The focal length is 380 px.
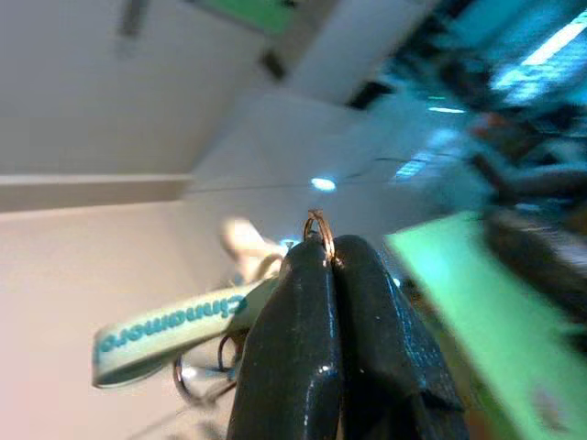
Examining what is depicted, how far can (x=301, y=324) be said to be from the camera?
0.198ft

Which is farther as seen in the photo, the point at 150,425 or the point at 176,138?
the point at 176,138

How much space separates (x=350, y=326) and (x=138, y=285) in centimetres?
85.2

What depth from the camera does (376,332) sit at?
0.06 meters

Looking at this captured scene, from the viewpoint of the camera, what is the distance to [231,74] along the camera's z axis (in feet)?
2.68

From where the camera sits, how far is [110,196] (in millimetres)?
890

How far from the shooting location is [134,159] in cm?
86.3

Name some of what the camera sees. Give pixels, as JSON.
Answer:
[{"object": "keys", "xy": [317, 234]}]

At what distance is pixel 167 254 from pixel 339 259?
0.89m

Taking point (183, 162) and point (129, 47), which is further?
point (183, 162)

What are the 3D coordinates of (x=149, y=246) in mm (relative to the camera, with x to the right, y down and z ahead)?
(-355, 61, 888)

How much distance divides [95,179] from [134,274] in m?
0.24

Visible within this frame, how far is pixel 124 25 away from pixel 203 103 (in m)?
0.27

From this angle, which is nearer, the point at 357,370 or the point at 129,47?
the point at 357,370

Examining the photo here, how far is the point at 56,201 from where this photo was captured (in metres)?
0.82

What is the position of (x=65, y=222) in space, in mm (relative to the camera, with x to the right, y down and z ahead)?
(-516, 3, 815)

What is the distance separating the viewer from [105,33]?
0.58m

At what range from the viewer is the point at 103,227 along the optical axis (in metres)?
0.85
